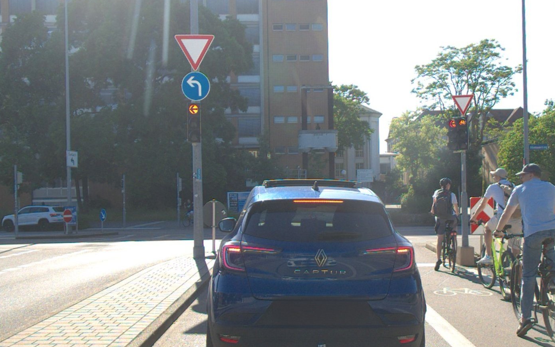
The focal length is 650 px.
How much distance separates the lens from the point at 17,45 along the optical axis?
2001 inches

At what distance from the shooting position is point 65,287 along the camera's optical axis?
35.5 feet

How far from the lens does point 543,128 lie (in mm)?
43162

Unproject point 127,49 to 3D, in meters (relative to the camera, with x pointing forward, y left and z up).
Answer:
(51.18, 11.59, 9.19)

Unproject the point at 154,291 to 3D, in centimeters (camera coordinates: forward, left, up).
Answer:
(917, 173, -159)

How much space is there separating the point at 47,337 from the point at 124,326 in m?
0.80

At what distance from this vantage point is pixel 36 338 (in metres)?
6.32

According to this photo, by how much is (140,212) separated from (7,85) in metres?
13.7

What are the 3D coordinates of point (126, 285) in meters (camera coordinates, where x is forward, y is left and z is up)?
(9.69, 2.24, -1.59)

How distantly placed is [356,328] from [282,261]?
0.73m

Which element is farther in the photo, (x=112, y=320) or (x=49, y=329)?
(x=112, y=320)

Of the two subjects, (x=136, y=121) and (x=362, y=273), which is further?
(x=136, y=121)

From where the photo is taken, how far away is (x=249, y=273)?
4917 mm

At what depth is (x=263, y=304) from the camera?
480 cm

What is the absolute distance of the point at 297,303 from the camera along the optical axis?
15.9ft

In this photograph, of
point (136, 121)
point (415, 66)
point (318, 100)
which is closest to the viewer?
point (136, 121)

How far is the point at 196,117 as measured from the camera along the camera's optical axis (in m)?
54.6

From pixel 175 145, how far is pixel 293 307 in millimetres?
48954

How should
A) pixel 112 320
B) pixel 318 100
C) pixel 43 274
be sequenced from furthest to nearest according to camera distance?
pixel 318 100 > pixel 43 274 > pixel 112 320

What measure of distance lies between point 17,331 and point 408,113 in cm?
6776

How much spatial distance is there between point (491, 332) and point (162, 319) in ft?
11.9

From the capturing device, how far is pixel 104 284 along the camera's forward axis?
35.4 ft

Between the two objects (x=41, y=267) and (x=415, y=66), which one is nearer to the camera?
(x=41, y=267)
